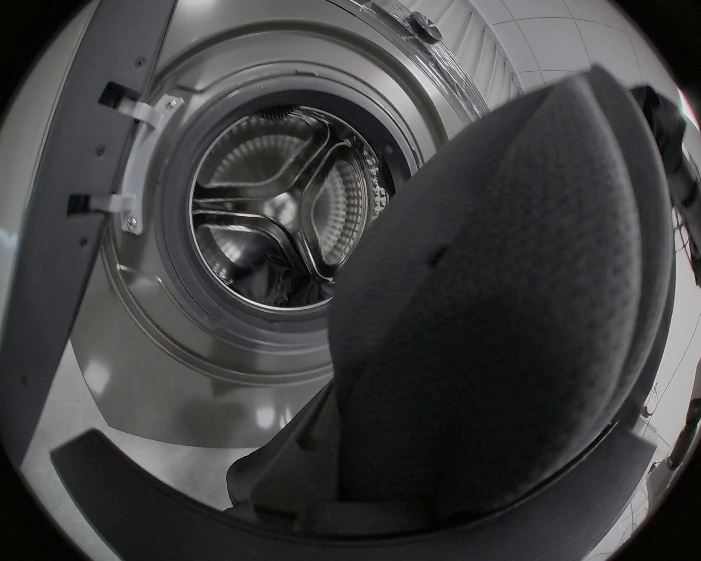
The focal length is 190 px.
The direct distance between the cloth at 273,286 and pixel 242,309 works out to 12.6 cm.
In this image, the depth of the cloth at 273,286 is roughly 36.1 cm.
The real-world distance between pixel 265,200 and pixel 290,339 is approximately 33.7 cm.
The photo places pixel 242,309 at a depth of 23.8 cm.
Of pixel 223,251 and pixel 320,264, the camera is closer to pixel 223,251.
